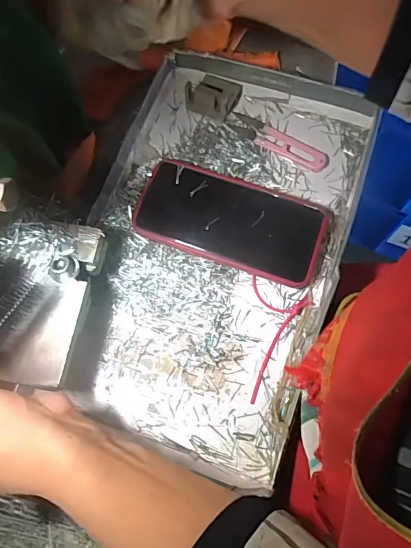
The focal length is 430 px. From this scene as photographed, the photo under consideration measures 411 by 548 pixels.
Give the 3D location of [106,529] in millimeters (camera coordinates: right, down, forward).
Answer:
(-51, 132, 224)

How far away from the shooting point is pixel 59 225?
12.74 inches

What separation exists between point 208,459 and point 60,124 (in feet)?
0.97

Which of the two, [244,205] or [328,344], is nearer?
[328,344]

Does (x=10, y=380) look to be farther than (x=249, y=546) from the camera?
Yes

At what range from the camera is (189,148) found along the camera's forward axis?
0.42 meters

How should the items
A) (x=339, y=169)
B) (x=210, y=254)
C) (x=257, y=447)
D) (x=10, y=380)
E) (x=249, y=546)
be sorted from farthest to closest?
1. (x=339, y=169)
2. (x=210, y=254)
3. (x=257, y=447)
4. (x=10, y=380)
5. (x=249, y=546)

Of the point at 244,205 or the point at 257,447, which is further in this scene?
the point at 244,205

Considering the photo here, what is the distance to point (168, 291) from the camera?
14.64 inches

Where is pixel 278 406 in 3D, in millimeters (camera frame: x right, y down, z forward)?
(58, 105, 342)

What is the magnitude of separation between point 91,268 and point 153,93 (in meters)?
0.18

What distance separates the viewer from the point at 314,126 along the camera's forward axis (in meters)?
0.42

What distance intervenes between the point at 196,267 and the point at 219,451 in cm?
15.1

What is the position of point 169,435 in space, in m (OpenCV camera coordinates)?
(-0.028, 0.126, 0.340)

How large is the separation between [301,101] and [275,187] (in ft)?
0.31

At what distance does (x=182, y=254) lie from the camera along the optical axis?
14.91 inches

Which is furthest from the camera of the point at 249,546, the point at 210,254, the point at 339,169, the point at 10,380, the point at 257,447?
the point at 339,169

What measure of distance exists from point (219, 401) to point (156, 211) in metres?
0.17

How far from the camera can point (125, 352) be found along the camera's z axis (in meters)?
0.36

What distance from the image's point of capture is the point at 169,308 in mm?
370

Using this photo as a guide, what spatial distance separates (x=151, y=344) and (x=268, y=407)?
0.352 ft

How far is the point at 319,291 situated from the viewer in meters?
0.37

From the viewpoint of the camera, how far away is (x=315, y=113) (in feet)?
1.40
